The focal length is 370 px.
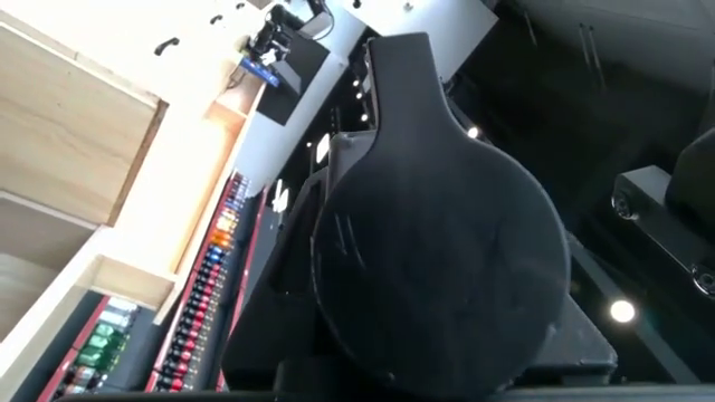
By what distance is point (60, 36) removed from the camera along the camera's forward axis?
561 millimetres

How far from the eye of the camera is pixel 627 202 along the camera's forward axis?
0.789 ft

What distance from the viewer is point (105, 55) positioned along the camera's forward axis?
0.584m

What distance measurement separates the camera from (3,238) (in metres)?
0.702

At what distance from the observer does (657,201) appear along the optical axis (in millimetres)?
216

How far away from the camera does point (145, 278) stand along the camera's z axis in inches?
31.28

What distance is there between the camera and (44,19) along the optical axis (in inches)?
21.65

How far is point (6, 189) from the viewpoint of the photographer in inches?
26.11
